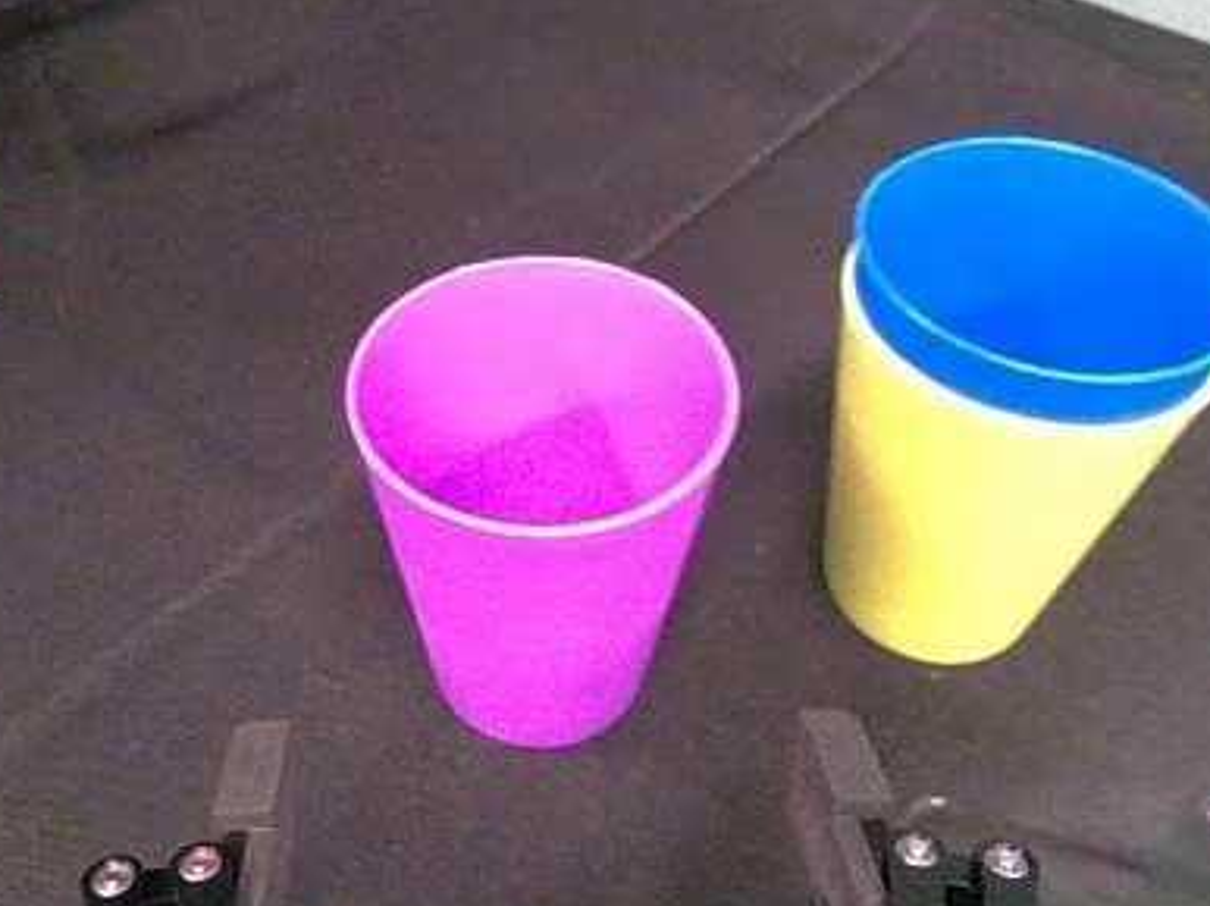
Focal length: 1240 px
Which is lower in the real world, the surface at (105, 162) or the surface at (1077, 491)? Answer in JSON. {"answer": "surface at (105, 162)"}
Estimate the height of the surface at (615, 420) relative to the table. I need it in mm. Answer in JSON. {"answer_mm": 47}
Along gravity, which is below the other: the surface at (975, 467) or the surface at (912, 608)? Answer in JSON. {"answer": "surface at (912, 608)"}
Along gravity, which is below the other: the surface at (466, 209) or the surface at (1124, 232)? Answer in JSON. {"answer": "surface at (466, 209)"}
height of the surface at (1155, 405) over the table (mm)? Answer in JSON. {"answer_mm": 86}
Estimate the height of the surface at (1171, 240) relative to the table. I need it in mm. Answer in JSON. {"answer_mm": 86}
